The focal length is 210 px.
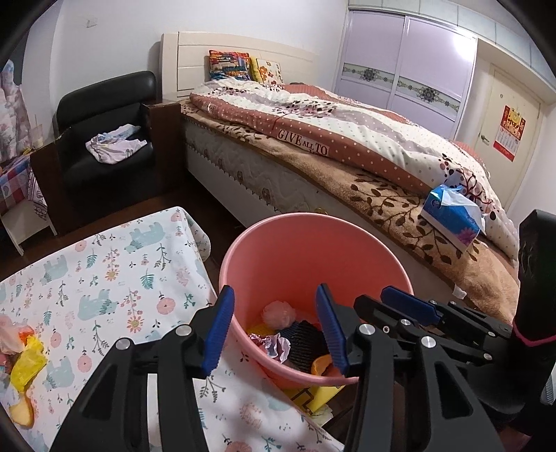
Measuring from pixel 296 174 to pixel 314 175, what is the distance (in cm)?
7.3

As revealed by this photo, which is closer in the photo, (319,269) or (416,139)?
(319,269)

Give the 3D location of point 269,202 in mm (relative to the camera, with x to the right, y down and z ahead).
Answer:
(-25, -111, 699)

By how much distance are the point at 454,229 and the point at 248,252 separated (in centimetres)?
39.3

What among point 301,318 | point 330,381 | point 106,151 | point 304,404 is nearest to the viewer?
point 330,381

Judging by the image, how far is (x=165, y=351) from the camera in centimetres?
6.2

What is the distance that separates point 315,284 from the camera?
35.3 cm

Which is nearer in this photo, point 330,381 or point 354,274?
point 330,381

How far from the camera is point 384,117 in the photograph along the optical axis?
54.3 cm

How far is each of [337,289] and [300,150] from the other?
0.400 m

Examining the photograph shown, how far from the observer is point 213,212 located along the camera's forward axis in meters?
1.086

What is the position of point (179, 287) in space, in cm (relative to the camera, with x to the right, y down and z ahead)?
(-11.1, 5.8, 22.2)

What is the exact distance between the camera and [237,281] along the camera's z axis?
0.233 metres

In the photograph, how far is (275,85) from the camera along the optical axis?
142.2 cm

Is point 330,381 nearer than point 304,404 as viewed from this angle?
Yes

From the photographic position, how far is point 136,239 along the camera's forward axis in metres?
0.260

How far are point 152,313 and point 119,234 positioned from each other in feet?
0.472

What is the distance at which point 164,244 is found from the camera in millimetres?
264

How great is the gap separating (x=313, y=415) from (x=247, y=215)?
2.348ft

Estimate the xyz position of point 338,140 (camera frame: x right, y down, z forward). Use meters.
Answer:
(0.156, -0.241, 0.487)

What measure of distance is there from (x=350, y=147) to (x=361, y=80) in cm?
260.3

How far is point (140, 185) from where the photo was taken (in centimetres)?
99.3

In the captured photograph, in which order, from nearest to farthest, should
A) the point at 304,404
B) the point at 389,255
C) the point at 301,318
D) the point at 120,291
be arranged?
the point at 120,291 → the point at 389,255 → the point at 304,404 → the point at 301,318
